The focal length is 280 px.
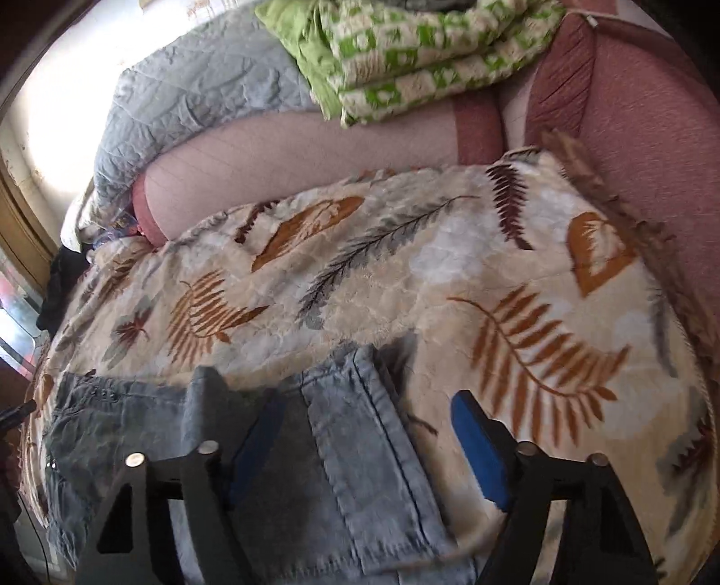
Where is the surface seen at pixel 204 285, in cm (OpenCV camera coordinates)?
(-21.9, -4.3, 33.0)

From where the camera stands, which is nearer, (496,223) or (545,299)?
(545,299)

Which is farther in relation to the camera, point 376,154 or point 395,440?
point 376,154

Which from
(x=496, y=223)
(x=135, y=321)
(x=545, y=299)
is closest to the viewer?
(x=545, y=299)

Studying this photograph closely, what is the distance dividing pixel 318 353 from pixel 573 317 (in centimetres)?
23.6

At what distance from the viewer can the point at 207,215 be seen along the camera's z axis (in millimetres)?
453

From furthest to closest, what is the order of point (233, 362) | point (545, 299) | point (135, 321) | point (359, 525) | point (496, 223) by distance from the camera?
point (135, 321) → point (496, 223) → point (233, 362) → point (545, 299) → point (359, 525)

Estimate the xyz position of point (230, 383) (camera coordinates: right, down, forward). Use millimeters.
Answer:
(-128, 62, 236)

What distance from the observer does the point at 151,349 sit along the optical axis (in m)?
0.29

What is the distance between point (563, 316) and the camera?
205mm

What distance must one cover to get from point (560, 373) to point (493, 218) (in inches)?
7.84

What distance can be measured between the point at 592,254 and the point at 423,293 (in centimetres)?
21.2

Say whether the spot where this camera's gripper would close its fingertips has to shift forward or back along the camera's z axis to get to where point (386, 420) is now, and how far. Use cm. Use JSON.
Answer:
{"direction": "forward", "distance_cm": 5.7}

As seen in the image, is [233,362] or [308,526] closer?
[308,526]

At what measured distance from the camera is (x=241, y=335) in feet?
0.87

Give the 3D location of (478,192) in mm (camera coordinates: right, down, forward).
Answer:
(155, -172, 330)

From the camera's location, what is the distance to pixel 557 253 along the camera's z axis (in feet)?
0.80

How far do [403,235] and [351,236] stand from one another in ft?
0.20

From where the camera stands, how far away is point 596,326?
7.47 inches

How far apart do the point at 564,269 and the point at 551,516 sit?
232 millimetres

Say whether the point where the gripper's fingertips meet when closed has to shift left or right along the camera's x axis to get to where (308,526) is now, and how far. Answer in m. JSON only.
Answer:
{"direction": "left", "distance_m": 0.041}

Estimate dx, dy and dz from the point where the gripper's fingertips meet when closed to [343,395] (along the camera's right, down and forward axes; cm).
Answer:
(-1.8, 2.3, 7.6)

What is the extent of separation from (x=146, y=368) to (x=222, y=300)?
14.4 cm

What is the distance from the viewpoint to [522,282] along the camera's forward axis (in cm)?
23.3

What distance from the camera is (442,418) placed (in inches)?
7.25

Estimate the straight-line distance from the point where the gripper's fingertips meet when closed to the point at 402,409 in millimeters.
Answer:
76

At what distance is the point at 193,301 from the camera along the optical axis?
319mm
